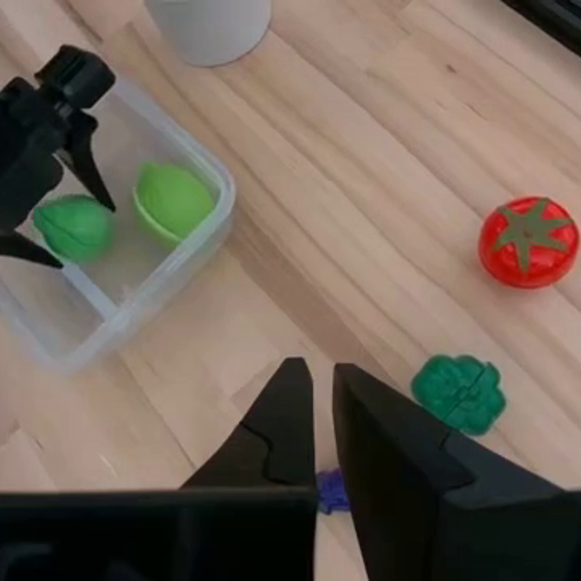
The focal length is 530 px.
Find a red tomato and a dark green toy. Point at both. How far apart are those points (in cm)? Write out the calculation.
Red tomato: at (530, 239), depth ≈ 29.8 cm
Dark green toy: at (457, 394), depth ≈ 28.1 cm
Difference in the image plane ≈ 9.8 cm
Depth difference = 29.8 − 28.1 = 1.7 cm
Total distance = √(difference in the image plane² + depth difference²) = √(9.8² + 1.7²) = 9.9 cm
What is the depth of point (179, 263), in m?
0.324
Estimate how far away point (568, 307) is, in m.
0.326
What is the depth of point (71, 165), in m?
0.348
